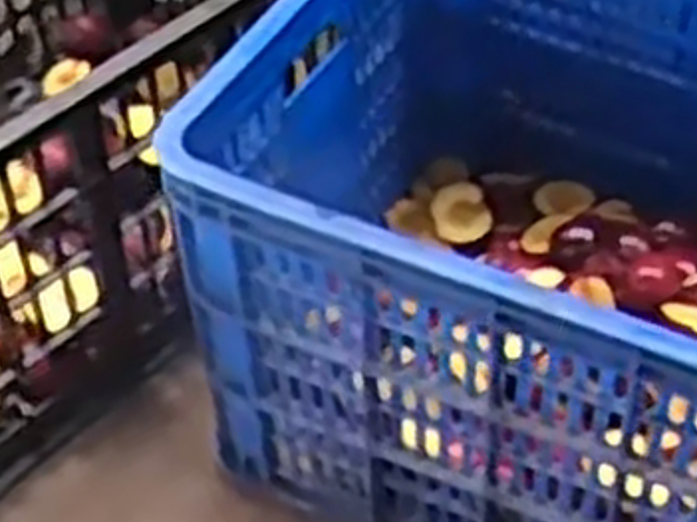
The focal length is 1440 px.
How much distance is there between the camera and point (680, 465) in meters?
0.813

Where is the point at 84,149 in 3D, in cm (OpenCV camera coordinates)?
(-16.9, -7.2, 95.9)

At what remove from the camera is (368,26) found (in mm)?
1058

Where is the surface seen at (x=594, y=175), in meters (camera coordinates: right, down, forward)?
(0.204, -0.071, 1.181)

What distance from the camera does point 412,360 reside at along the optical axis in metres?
0.877

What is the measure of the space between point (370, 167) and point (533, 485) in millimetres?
331

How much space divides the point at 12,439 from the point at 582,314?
0.477 meters

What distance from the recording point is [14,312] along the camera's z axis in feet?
3.293

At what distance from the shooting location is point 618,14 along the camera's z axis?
1.059m

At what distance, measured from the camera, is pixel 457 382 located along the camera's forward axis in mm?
868

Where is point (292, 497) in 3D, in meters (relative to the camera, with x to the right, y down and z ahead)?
(-0.038, 0.168, 1.037)

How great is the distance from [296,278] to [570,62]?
1.181 feet

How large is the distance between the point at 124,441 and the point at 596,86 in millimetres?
451

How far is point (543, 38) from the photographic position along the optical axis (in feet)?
3.635

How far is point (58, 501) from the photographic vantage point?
1078 mm

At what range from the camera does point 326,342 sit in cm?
90.0
